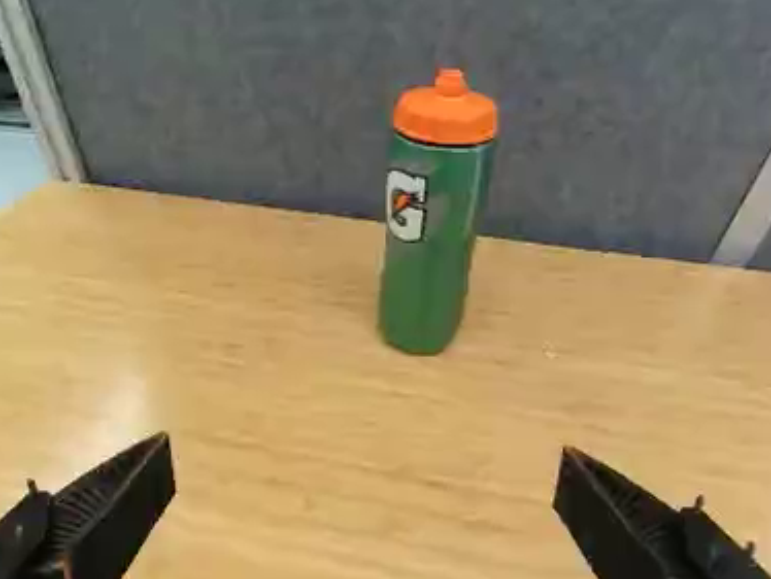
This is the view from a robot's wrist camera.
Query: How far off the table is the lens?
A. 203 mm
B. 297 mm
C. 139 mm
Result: B
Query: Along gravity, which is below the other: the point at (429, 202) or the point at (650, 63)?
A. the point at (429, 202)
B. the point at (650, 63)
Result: A
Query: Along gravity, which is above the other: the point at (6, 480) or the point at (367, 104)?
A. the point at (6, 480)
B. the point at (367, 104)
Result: B
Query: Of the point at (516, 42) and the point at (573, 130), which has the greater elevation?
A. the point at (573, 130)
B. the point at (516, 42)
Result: B
